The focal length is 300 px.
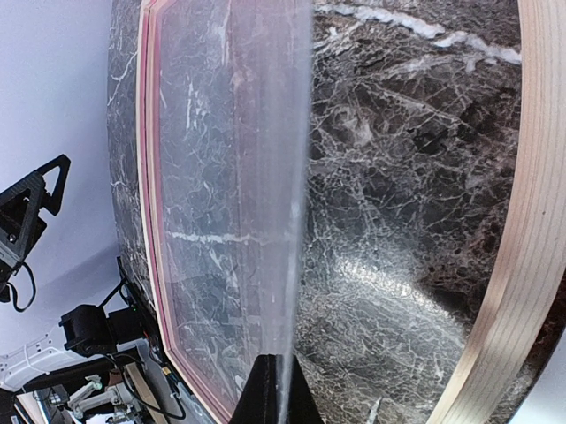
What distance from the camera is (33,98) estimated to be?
1.471 feet

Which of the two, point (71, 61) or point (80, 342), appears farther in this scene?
point (71, 61)

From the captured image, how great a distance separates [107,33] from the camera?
0.502 metres

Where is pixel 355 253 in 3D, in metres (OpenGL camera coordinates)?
(0.034, -0.017, -0.125)

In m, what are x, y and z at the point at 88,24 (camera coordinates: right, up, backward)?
(-0.399, 0.405, -0.477)

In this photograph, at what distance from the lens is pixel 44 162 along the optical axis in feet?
1.626

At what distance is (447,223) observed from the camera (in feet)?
0.300

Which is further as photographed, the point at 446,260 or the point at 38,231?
the point at 38,231

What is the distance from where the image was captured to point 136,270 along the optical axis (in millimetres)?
489

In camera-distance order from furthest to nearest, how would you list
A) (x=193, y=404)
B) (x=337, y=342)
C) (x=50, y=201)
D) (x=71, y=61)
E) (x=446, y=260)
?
(x=71, y=61)
(x=193, y=404)
(x=50, y=201)
(x=337, y=342)
(x=446, y=260)

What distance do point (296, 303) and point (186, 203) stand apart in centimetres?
14.1

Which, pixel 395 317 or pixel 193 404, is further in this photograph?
pixel 193 404

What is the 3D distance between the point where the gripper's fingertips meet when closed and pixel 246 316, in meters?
0.117

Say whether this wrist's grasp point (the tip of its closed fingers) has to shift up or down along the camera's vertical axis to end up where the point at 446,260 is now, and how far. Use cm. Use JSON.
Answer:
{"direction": "up", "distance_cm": 3.5}

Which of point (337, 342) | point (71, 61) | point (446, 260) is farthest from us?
point (71, 61)

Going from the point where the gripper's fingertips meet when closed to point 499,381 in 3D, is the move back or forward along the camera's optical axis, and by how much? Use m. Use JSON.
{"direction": "back", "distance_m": 0.017}

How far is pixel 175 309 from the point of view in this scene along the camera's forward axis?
0.341 meters

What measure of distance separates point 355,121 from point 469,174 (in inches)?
1.93

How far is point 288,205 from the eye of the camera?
0.153m

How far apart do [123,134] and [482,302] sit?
478 mm

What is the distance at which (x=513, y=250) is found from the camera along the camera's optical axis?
0.072 metres

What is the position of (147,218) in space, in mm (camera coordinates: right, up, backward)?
(-136, -6, -303)

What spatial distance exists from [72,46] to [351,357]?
711 millimetres

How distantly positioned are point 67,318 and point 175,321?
0.251 metres

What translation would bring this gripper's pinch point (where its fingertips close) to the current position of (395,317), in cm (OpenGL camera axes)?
(4.9, 0.9, -1.9)

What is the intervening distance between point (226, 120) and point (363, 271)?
123 millimetres

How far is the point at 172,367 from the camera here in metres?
0.435
